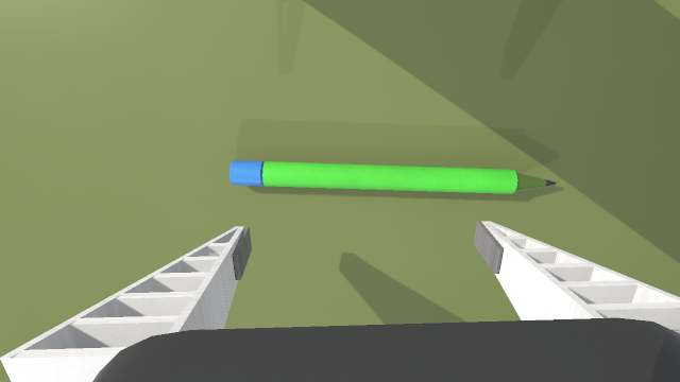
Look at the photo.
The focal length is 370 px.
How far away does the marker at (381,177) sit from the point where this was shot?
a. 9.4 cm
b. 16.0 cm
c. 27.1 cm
b

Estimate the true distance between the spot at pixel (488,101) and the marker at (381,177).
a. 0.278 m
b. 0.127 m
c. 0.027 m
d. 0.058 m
d

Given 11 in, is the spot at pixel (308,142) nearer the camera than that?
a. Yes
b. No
a

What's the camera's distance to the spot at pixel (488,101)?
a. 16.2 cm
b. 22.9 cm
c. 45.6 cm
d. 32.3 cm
a

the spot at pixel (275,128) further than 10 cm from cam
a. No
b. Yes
b

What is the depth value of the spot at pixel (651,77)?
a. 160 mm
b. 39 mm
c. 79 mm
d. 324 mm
a

